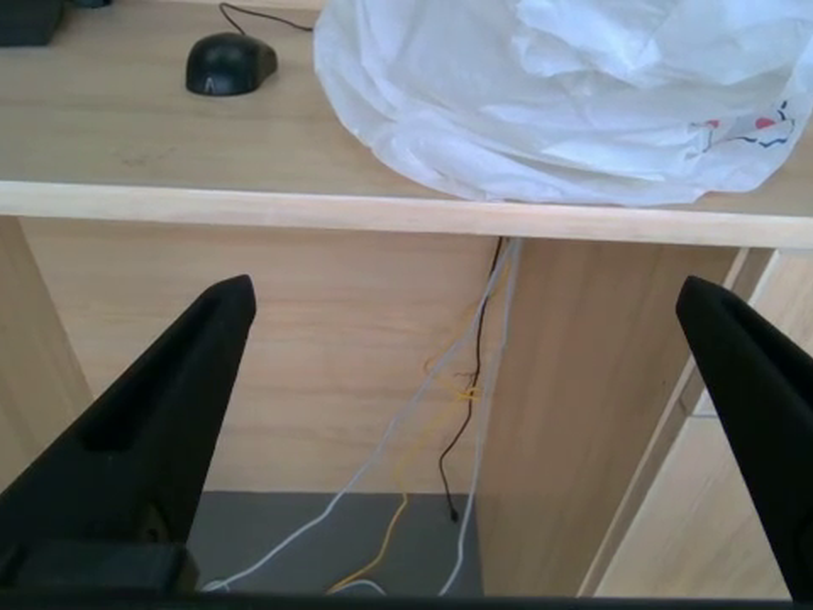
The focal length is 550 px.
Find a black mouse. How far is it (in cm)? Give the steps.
Position in the image: (232, 61)
Endpoints: (187, 64), (276, 64)
Apparent size = 276 - 187 = 89 px
Physical size ≈ 6.4 cm
Depth = focal length × physical size / apparent size = 550 × 6.4 / 89 = 39.6 cm
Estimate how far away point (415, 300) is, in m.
0.815
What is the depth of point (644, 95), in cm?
22.1
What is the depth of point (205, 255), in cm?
76.9
